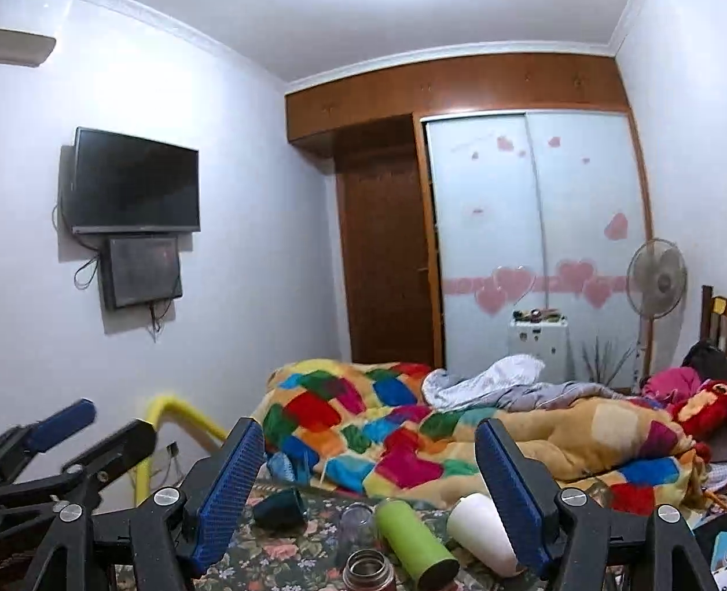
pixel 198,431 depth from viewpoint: 158 cm.
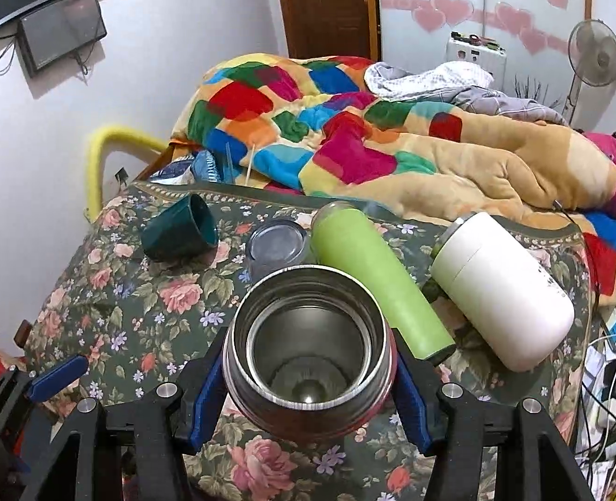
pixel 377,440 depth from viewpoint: 19 cm.
